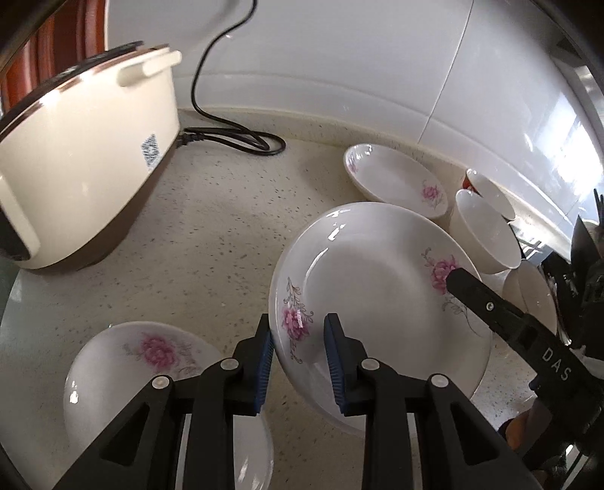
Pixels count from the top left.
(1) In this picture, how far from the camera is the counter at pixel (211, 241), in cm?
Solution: 19.3 centimeters
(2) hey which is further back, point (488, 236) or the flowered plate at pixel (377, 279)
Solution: point (488, 236)
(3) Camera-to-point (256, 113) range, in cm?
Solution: 28.2 centimeters
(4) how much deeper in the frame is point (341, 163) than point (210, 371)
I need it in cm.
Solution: 21.8 centimeters
